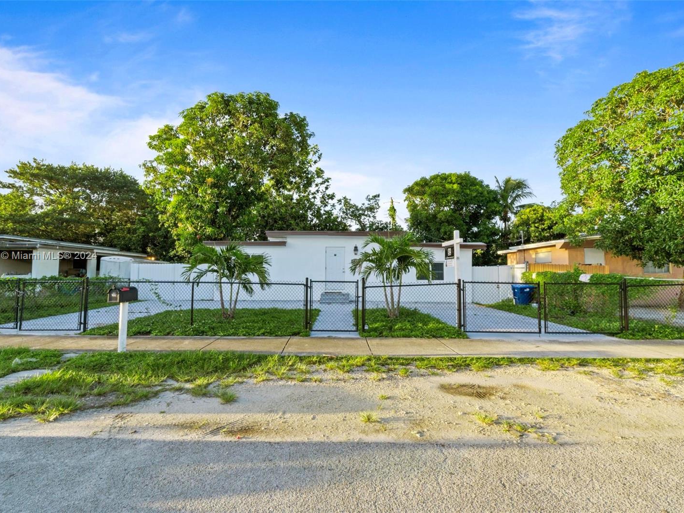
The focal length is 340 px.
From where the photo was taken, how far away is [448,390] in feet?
13.9

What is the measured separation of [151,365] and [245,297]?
9631 mm

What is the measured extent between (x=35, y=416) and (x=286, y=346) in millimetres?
3671

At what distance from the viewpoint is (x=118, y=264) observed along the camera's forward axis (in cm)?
1954

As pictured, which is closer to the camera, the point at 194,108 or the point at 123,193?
the point at 194,108

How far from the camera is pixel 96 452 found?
261 centimetres

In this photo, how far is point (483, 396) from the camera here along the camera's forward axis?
4.02 m

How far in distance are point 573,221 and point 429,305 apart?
6600 mm

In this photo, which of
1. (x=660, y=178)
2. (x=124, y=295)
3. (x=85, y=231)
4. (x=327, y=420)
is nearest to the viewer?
(x=327, y=420)

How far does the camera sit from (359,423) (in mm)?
3246

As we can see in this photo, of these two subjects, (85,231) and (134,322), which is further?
(85,231)

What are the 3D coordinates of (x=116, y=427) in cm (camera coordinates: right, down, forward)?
(-208, 158, 303)

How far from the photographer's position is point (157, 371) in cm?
463

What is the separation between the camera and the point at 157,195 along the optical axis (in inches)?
763

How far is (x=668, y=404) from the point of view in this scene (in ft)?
12.7

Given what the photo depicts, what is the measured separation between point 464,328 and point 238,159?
56.5 ft

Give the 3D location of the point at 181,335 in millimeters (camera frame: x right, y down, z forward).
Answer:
(-3443, 1694, 7090)

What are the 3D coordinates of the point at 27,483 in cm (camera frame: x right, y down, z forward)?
(-212, 153, 219)

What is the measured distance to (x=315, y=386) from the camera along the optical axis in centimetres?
429

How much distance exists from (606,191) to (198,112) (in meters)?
21.0

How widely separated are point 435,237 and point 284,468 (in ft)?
80.7

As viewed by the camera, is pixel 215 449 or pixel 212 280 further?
pixel 212 280

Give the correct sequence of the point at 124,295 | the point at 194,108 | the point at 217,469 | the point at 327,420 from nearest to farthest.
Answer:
the point at 217,469
the point at 327,420
the point at 124,295
the point at 194,108
